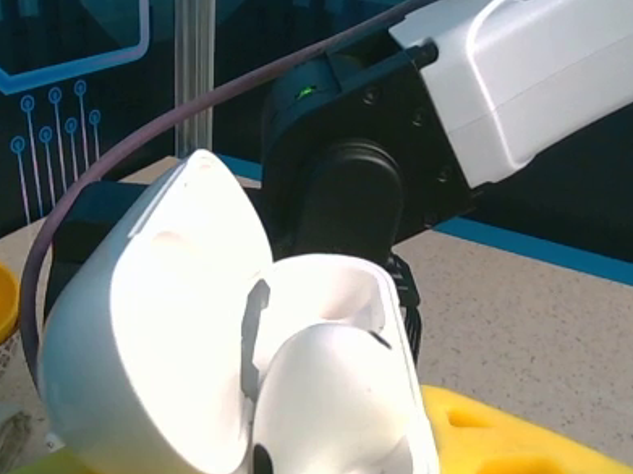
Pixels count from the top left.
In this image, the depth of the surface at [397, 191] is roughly 19 cm.
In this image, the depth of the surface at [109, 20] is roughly 70 cm.
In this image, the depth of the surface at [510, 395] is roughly 50 cm.
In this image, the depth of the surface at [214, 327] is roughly 7 cm.
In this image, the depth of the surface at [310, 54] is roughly 25 cm.
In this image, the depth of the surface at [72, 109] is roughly 69 cm.
